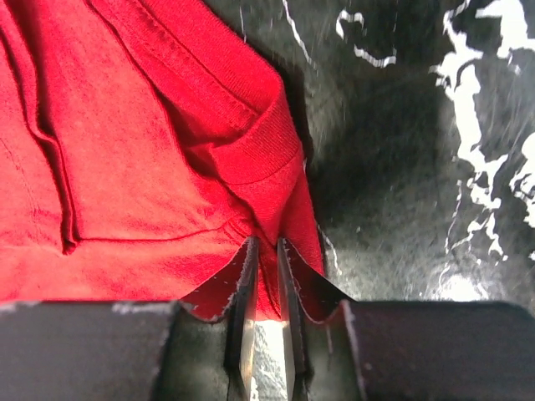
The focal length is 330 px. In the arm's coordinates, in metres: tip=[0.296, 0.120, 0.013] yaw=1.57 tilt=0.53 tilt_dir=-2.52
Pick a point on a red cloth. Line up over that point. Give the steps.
Red cloth: pixel (151, 152)
Where the gripper would land: (266, 246)
Gap right in the picture: about -0.054 m
Gap up in the picture: about 0.040 m
Picture right, in the arm's axes = (cos(yaw), sin(yaw)) = (cos(1.57), sin(1.57)) = (0.001, 1.000)
Picture up, in the arm's axes = (-sin(yaw), cos(yaw)) = (-1.000, 0.001)
Move = gap right * picture right + gap up * picture up = -0.054 * (0.001, 1.000) + 0.040 * (-1.000, 0.001) = (-0.040, -0.054) m
Target = tip + move = (0.296, 0.120) + (-0.040, -0.054) = (0.256, 0.066) m
Distance to move = sqrt((-0.040)^2 + (-0.054)^2) = 0.067 m
Lined up before moving (within 0.02 m)? 0.067 >= 0.02, so no
